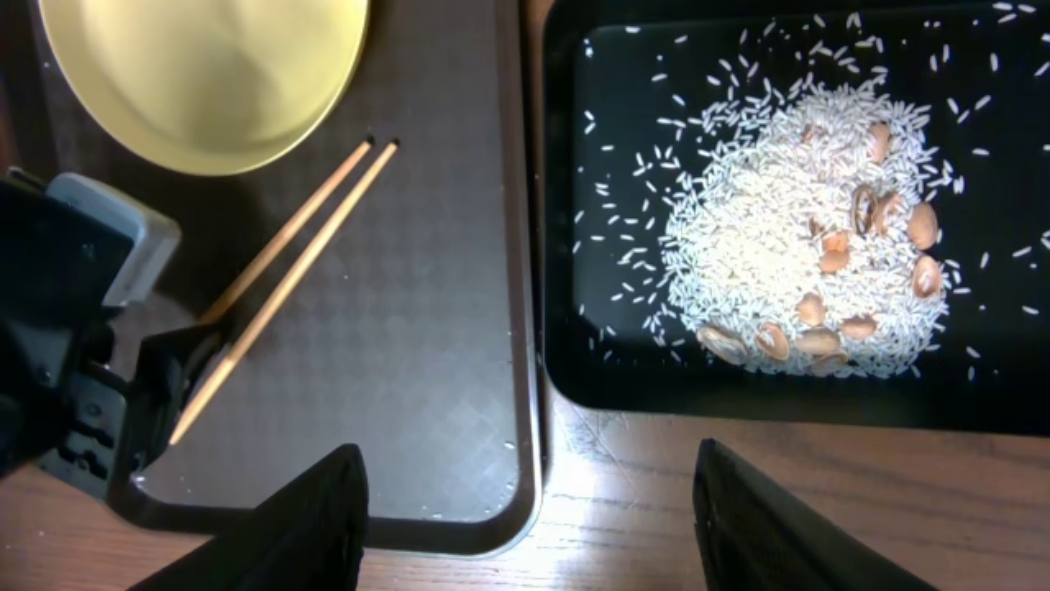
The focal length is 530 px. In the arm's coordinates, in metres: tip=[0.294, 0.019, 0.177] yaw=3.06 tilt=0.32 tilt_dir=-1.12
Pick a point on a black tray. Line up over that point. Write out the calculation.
Black tray: at (996, 219)
Spot straight below the gripper: (581, 306)
Gap right in the image ≈ 0.184 m
Gap up in the image ≈ 0.048 m
Image right, in the arm's axes = (cos(yaw), sin(yaw)) = (cos(3.06), sin(3.06)) = (-0.997, 0.082)
Image up, in the arm's axes = (-sin(yaw), cos(yaw)) = (-0.082, -0.997)
Move = gap right * image right + gap up * image up = 0.184 * (-0.997, 0.082) + 0.048 * (-0.082, -0.997) = (-0.187, -0.033) m
Target = tip + move = (0.294, 0.019) + (-0.187, -0.033) = (0.107, -0.014) m
Length of the move = sqrt((-0.187)^2 + (-0.033)^2) = 0.190 m
Lined up before moving (within 0.02 m)? 0.190 >= 0.02, so no
